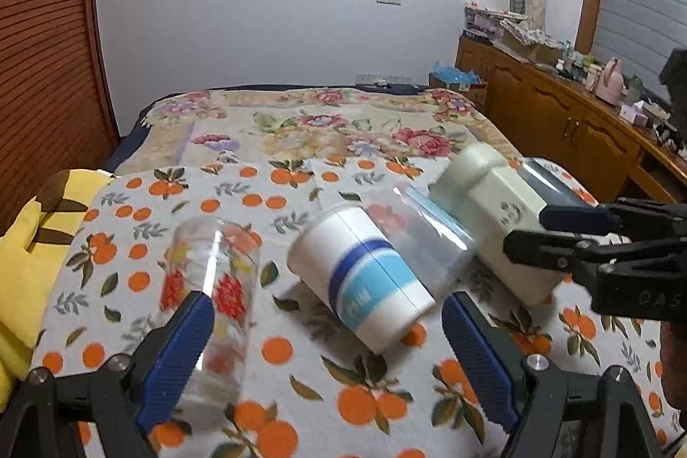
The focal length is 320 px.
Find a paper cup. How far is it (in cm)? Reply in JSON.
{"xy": [359, 274], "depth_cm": 18.6}
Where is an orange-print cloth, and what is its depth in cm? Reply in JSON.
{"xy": [281, 436], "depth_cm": 15.2}
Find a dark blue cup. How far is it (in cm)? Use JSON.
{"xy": [548, 180], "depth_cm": 28.4}
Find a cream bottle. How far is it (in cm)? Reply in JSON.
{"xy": [495, 216], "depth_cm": 22.6}
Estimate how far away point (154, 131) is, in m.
0.933
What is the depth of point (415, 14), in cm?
185.7
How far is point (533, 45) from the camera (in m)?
1.362
